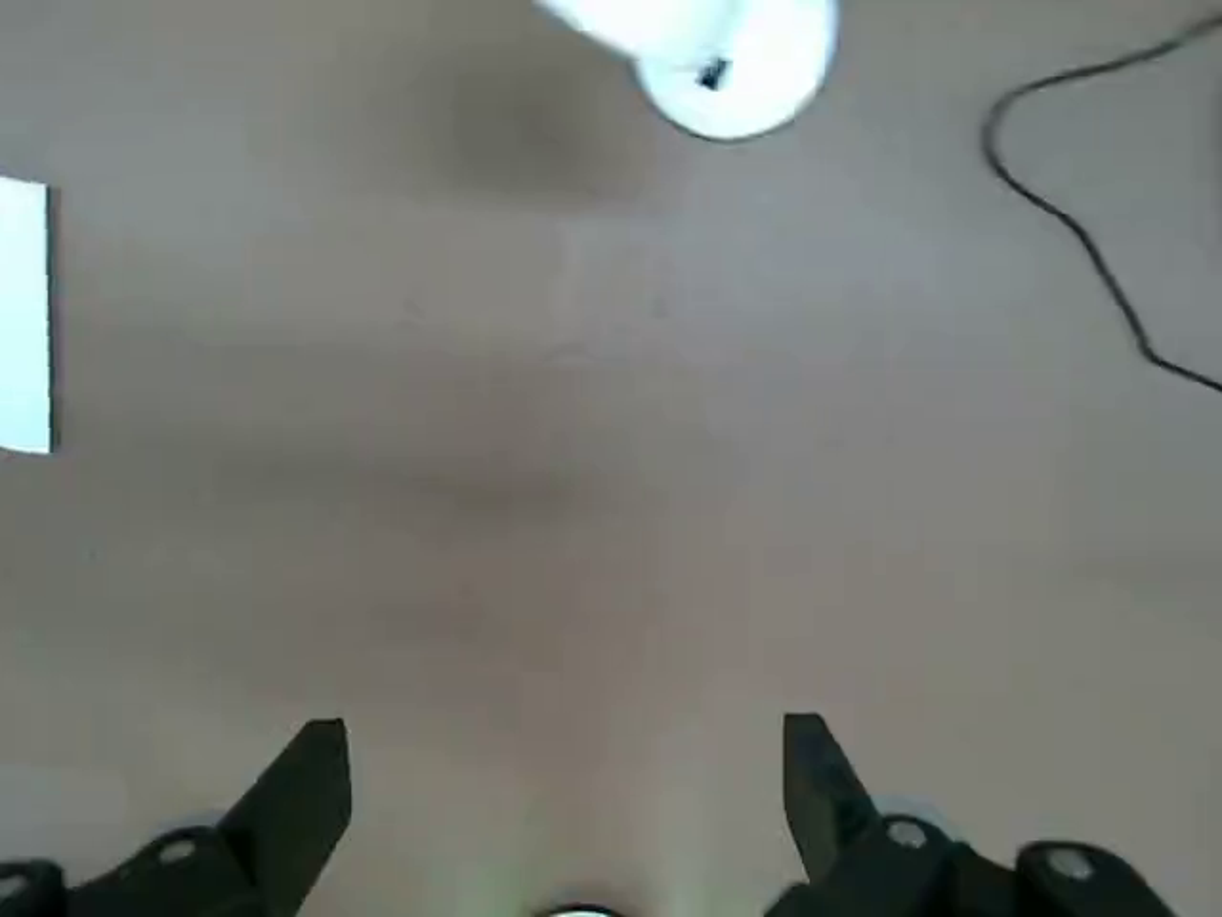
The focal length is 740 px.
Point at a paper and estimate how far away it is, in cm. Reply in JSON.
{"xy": [25, 316], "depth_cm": 58.6}
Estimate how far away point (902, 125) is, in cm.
52.3
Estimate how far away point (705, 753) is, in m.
0.634
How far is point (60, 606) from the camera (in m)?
0.643
